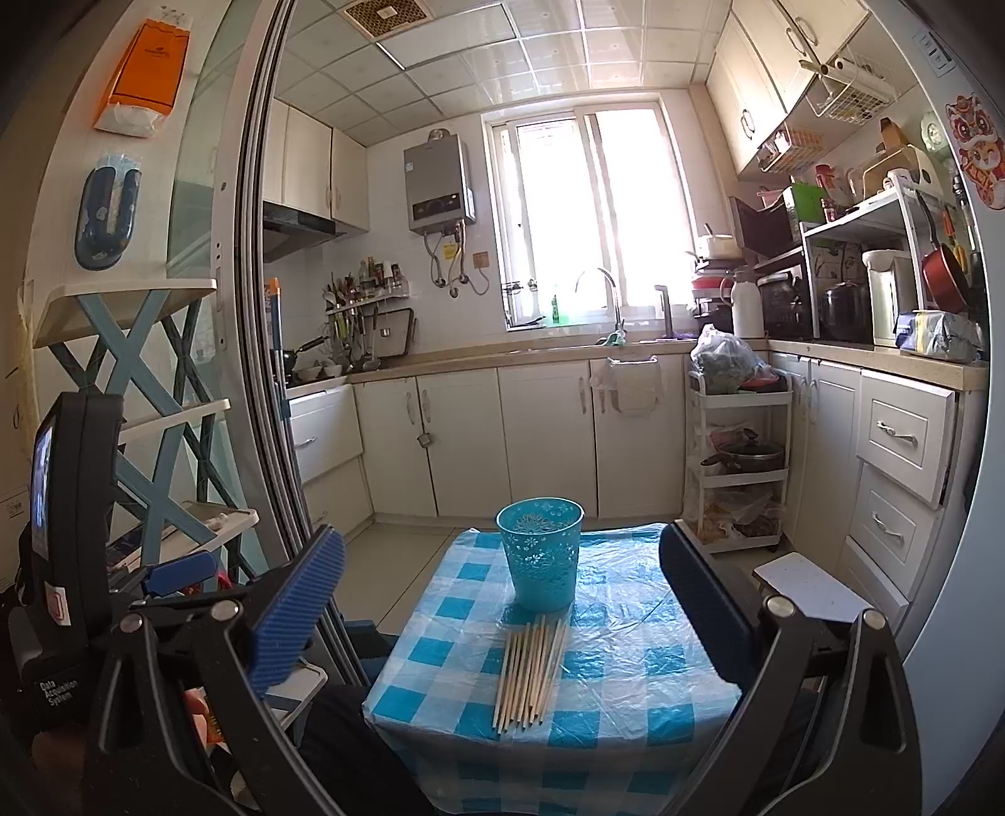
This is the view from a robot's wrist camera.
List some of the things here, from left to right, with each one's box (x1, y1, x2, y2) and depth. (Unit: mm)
gray water heater: [404, 129, 475, 235]; 1792 mm
blue plastic basket: [496, 498, 584, 613]; 528 mm
white rolling cart: [679, 369, 793, 553]; 1155 mm
cooking pot with lid: [701, 428, 785, 473]; 1133 mm
white thermos jug: [720, 271, 765, 339]; 1272 mm

